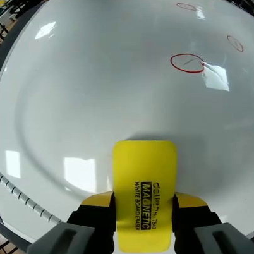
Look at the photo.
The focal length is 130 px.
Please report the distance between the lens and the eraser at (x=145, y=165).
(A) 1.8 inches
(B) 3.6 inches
(B)
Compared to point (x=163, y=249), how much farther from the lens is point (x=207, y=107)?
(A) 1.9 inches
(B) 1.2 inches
(A)
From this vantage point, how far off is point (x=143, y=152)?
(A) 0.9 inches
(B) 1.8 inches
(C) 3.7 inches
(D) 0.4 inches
(C)
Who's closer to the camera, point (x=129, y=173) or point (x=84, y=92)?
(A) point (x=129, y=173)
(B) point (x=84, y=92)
(A)
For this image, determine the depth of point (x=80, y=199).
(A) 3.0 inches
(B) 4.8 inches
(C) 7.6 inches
(B)
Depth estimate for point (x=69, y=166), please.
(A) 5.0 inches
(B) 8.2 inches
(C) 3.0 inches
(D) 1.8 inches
(A)
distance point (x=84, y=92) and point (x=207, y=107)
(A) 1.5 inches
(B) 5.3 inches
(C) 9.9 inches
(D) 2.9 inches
(B)
